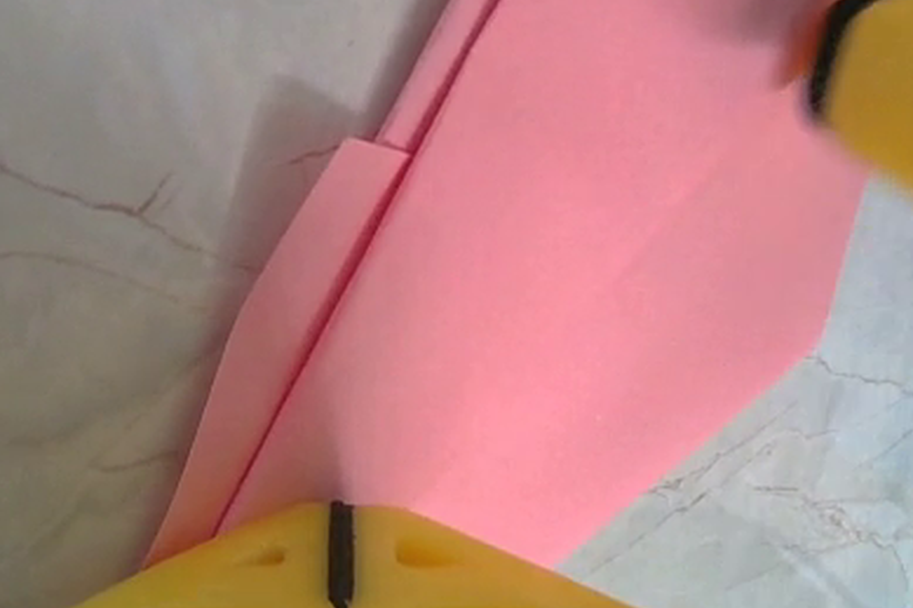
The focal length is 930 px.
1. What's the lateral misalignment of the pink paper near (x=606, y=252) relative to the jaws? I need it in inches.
right 1.2
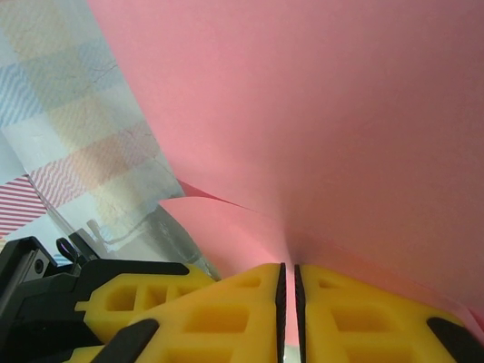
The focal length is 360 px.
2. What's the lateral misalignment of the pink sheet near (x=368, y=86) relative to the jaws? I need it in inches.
right 0.4
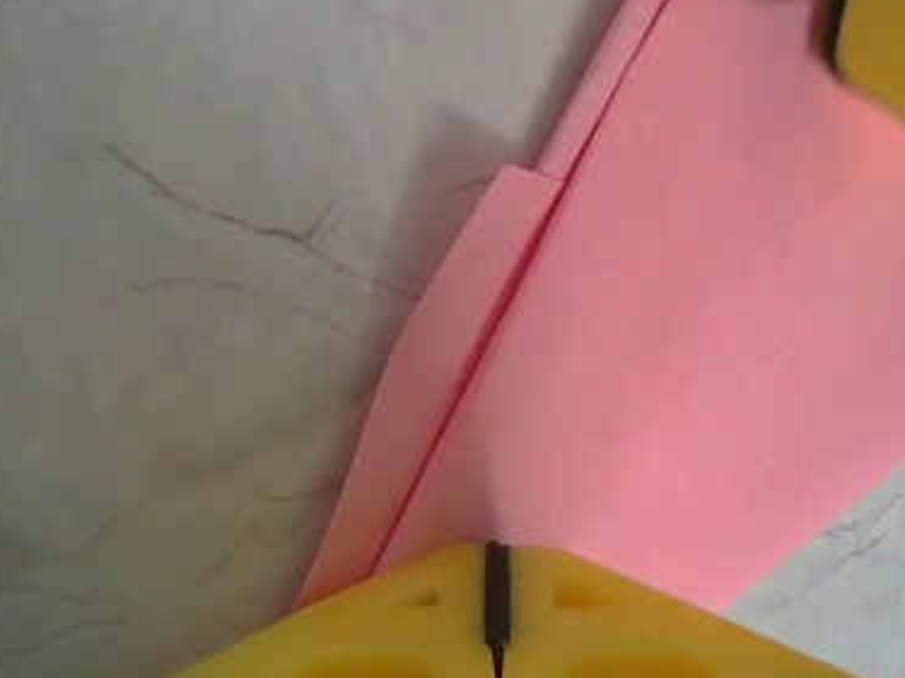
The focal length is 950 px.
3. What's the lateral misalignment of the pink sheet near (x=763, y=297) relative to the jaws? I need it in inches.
right 1.2
